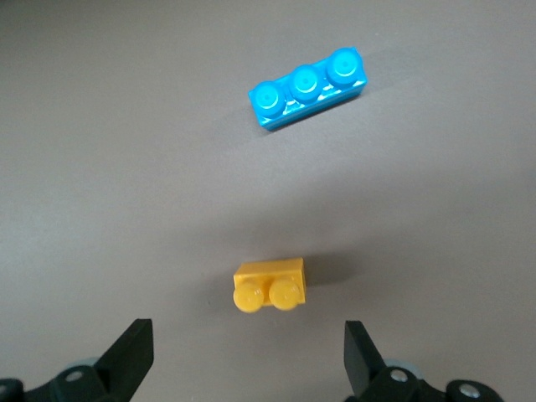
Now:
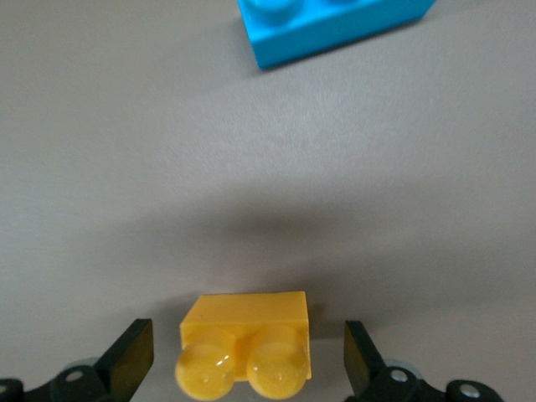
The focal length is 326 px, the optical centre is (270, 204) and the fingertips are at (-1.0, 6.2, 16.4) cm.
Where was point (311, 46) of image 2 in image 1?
[295, 118]
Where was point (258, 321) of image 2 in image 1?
[274, 272]
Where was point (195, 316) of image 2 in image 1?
[241, 271]
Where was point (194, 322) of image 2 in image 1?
[240, 274]
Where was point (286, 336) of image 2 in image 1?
[289, 279]
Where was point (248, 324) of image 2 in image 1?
[269, 274]
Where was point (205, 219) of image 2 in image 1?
[242, 218]
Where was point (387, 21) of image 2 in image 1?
[337, 101]
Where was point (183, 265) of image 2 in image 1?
[231, 245]
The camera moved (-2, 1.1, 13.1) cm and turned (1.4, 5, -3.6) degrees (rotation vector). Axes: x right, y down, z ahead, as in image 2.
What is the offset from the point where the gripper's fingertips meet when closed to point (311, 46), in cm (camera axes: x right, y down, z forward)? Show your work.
Match in image 1: (295, 118)
Lens distortion: small
With the camera's turn undone = (295, 118) rotated by (-1.4, -5, 3.6) degrees = (272, 128)
Shift in y = 128 - 46 = 82 px
Pixels from centre = 128 - 204 = -76 px
Depth = (focal length * move down - pixels from centre * move ahead) / shift = (326 * 1.1 - (-76) * 13.1) / 82 = (358.6 - (-995.6)) / 82 = 1354.2 / 82 = 16.5 cm
Right of the camera = (x - centre x) * depth / focal length = (311 - 270) * 16.5 / 326 = 2.1 cm
Down from the camera = (y - centre y) * depth / focal length = (46 - 204) * 16.5 / 326 = -8.0 cm
From the fingertips = (right, down, depth) - fingertips = (2.1, -8.0, 16.5) - (-1.0, 6.2, 16.4) = (3.1, -14.2, 0.1) cm
Between the fingers? no
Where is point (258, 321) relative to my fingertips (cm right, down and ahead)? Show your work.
Match in image 1: (274, 272)
Lens distortion: small
With the camera's turn undone = (274, 272) rotated by (-1.4, -5, 3.6) degrees = (241, 280)
Shift in y = 280 - 321 = -41 px
Pixels from centre = 280 - 204 = 76 px
Depth = (focal length * move down - pixels from centre * move ahead) / shift = (326 * 1.1 - 76 * 13.1) / (-41) = (358.6 - 995.6) / (-41) = -637 / (-41) = 15.5 cm
Right of the camera = (x - centre x) * depth / focal length = (258 - 270) * 15.5 / 326 = -0.6 cm
Down from the camera = (y - centre y) * depth / focal length = (321 - 204) * 15.5 / 326 = 5.6 cm
From the fingertips = (right, down, depth) - fingertips = (-0.6, 5.6, 15.5) - (-1.0, 6.2, 16.4) = (0.4, -0.6, -0.9) cm
Between the fingers? yes
